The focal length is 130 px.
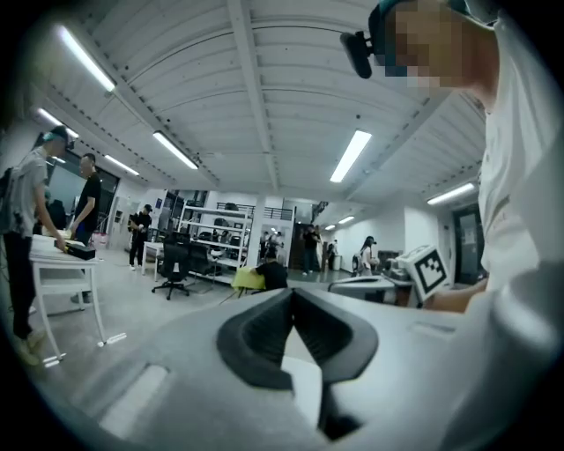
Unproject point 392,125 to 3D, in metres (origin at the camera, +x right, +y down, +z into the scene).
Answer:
(1.481, -1.373, 1.280)

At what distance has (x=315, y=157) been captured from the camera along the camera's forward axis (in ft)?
7.72

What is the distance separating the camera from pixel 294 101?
1.31 metres

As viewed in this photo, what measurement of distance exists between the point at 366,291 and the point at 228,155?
309.3 cm

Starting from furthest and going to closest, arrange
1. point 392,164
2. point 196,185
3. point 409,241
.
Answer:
point 196,185 → point 409,241 → point 392,164

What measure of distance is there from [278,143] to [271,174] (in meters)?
0.82

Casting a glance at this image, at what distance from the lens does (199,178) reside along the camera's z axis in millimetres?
3550

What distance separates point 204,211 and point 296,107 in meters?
3.22

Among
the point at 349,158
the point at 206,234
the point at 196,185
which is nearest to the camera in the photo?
the point at 349,158

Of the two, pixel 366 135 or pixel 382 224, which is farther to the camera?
pixel 382 224

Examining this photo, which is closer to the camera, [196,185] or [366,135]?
[366,135]

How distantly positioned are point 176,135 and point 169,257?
88.26 inches

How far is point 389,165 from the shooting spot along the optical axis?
6.697ft

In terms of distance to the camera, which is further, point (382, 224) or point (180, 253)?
point (382, 224)

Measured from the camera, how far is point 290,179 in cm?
331.7

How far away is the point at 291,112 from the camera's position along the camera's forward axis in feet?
4.85

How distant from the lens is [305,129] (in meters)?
1.74

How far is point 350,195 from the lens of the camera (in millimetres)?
3230

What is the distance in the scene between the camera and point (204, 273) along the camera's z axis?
2.29 metres

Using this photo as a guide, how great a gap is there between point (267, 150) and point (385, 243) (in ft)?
12.15

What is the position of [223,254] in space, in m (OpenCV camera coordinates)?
(-1.573, 0.757, 3.141)

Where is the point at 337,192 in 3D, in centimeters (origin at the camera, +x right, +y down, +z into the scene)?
(148.8, -92.4, 364.8)

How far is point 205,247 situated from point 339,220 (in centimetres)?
430.2
